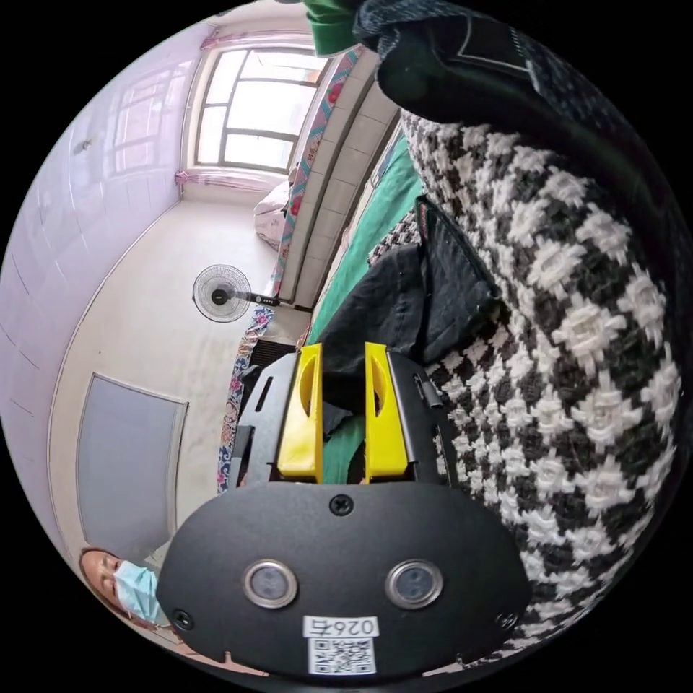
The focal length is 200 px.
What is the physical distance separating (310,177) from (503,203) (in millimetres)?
1608

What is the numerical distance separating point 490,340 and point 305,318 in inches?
89.42

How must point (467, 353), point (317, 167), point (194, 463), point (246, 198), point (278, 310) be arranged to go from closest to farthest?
point (467, 353)
point (317, 167)
point (194, 463)
point (278, 310)
point (246, 198)

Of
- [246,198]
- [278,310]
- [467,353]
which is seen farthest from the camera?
[246,198]

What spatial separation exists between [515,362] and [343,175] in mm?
1627

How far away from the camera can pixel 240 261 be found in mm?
2386

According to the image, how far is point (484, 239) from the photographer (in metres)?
0.101

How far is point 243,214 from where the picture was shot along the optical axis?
110.08 inches

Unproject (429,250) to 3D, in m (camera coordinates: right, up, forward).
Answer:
(0.087, 0.109, 0.196)

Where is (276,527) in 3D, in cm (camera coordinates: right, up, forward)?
(-1.8, -4.4, 3.8)

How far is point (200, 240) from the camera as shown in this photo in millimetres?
2271

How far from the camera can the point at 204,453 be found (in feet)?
4.580

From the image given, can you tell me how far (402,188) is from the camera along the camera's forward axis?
1.258 ft

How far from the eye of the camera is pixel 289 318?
220.8 centimetres

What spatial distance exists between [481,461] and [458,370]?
72mm

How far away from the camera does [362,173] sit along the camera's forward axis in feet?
3.654

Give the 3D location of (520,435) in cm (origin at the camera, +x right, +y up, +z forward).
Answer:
(8.0, -4.0, 7.0)

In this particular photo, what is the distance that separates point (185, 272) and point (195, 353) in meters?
1.196

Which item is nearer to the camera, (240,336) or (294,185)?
(294,185)

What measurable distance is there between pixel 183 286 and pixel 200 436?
1.751m

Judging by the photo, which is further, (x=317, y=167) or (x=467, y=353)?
(x=317, y=167)

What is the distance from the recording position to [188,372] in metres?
1.610

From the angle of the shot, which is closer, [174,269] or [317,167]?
[317,167]
